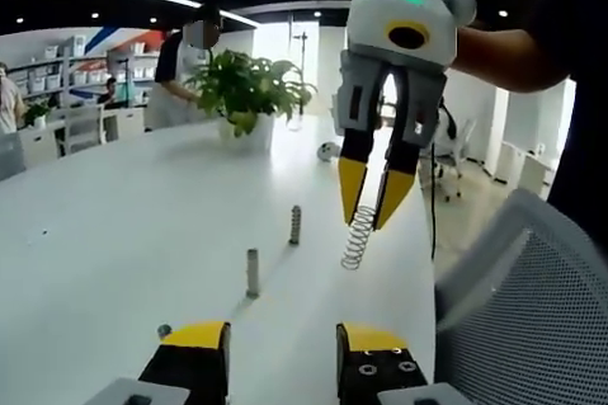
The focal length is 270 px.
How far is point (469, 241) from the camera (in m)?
1.971
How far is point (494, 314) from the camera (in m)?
0.190
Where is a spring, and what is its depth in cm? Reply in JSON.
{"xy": [363, 217], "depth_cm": 19.2}
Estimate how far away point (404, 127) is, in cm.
17.6
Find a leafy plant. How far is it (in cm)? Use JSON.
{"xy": [239, 86], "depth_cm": 72.5}
